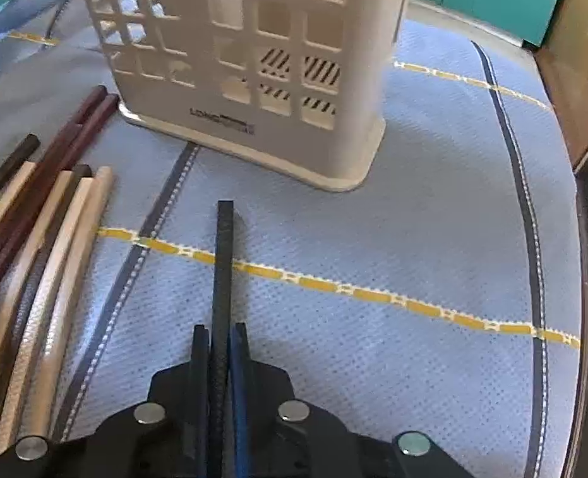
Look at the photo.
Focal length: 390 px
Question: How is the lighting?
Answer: Bright and fairly even

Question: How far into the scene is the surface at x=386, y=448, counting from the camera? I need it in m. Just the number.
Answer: 0.076

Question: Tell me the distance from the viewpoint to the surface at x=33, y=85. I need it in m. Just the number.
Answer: 0.191

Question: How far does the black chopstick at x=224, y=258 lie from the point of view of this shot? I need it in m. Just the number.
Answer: 0.141

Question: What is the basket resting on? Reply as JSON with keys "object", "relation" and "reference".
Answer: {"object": "basket", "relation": "on", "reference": "blue striped cloth"}

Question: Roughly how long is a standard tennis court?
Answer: About 24 metres (78 feet)

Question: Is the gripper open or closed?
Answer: The gripper is closed, or nearly so, around a thin black stick.

